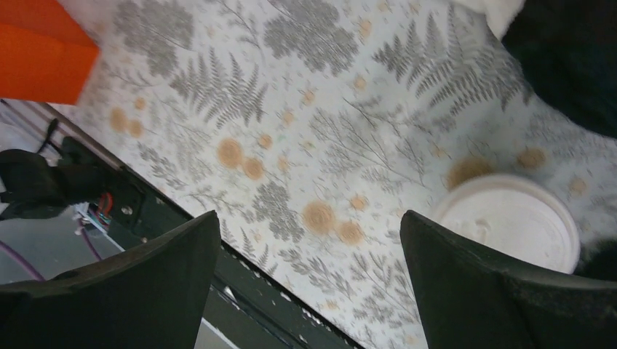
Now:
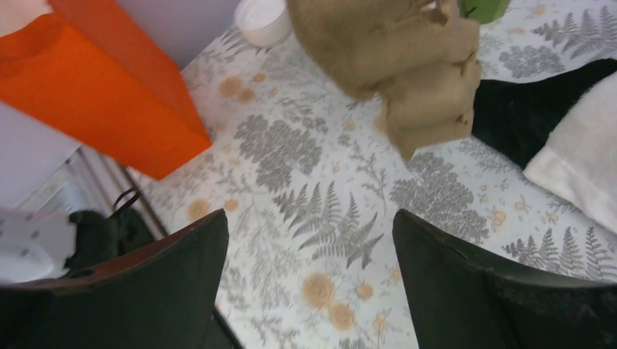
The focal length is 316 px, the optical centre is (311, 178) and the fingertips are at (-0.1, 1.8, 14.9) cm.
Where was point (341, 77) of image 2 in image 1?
out of view
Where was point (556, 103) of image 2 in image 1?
out of view
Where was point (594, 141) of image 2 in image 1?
out of view
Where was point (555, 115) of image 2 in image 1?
out of view
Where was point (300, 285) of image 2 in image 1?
[215, 154]
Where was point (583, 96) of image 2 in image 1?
out of view
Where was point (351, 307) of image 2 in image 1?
[259, 158]
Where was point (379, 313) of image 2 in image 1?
[280, 155]
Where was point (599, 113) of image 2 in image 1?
out of view
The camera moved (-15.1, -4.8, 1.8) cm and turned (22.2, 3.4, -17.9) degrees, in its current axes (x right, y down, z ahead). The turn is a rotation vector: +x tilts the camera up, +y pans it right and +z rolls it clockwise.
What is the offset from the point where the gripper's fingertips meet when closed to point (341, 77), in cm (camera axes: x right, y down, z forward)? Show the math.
Same point in image 1: out of view, so can't triangulate
Estimated depth ≈ 17.0 cm
Right of the camera = (x - centre x) * depth / focal length = (341 - 311) * 17.0 / 316 = 1.6 cm
Down from the camera = (y - centre y) * depth / focal length = (77 - 178) * 17.0 / 316 = -5.4 cm
From the fingertips = (right, down, depth) - fingertips = (1.6, -5.4, 17.0) - (-0.1, 1.8, 14.9) = (1.7, -7.2, 2.1) cm
Between the fingers? no
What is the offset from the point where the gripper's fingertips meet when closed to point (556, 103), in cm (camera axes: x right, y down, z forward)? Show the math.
Same point in image 1: out of view, so can't triangulate
Estimated depth ≈ 27.9 cm
Right of the camera ≈ 22.0 cm
Down from the camera ≈ -6.7 cm
From the fingertips = (right, down, depth) - fingertips = (22.0, -6.7, 27.9) - (-0.1, 1.8, 14.9) = (22.1, -8.5, 13.0) cm
Between the fingers? no
